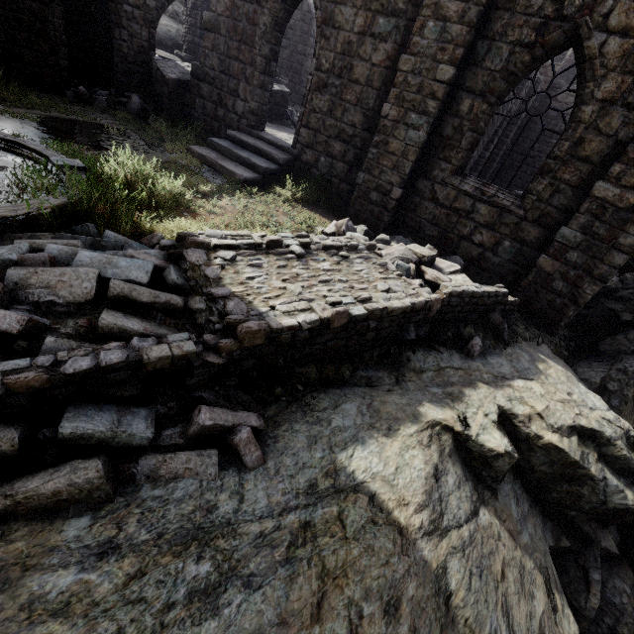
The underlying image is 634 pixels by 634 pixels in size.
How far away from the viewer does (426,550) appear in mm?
2830

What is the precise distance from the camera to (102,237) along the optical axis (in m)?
4.35

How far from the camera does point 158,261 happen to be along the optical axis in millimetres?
3865

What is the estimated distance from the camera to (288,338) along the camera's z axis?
3510mm

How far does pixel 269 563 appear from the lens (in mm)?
2375

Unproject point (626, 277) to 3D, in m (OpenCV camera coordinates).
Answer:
(15.78, -1.99, 16.16)

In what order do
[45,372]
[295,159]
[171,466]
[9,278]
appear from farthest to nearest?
1. [295,159]
2. [9,278]
3. [171,466]
4. [45,372]

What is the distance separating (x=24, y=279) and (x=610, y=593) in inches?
383

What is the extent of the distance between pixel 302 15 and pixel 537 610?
995 inches

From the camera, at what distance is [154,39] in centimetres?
1187

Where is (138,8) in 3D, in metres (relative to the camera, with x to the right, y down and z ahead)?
(-6.27, -10.82, 11.12)

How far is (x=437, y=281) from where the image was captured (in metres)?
6.18

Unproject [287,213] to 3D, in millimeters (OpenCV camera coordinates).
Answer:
(-769, -2725, 8344)

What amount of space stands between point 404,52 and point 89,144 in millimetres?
7910

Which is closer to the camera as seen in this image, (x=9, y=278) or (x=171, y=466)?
(x=171, y=466)

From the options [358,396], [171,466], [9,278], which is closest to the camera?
[171,466]

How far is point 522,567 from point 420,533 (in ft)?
6.77

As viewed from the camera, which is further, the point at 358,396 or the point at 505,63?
the point at 505,63

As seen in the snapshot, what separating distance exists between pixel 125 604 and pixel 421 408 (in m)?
3.44

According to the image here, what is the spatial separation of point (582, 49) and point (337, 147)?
18.2 ft

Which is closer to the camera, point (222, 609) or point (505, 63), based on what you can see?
point (222, 609)

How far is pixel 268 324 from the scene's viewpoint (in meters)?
3.25

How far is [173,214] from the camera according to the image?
612 centimetres
